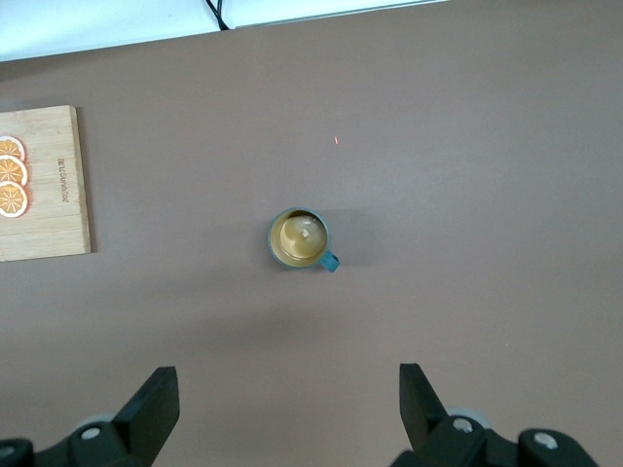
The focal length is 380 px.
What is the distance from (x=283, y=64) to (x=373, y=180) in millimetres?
230

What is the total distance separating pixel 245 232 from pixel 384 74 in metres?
0.33

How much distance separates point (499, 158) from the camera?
1.878ft

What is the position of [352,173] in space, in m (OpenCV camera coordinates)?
(0.060, -0.095, 0.586)

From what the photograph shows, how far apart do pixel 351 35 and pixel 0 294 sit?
0.71 meters

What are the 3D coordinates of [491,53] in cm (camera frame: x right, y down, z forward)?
(27.0, -27.8, 56.9)

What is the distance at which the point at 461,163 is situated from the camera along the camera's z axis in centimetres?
57.6

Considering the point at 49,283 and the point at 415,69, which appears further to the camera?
the point at 49,283

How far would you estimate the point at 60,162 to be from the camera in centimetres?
59.6

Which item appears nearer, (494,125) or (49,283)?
(494,125)

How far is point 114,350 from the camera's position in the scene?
24.25 inches

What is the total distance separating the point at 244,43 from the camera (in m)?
0.59

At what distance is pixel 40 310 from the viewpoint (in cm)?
62.1

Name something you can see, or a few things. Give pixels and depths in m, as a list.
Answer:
- cup (303, 240): 0.591 m

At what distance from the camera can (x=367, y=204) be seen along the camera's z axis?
0.59 metres

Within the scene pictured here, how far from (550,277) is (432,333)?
19.8 centimetres

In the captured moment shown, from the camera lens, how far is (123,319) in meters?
0.61

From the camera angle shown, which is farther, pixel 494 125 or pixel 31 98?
pixel 31 98
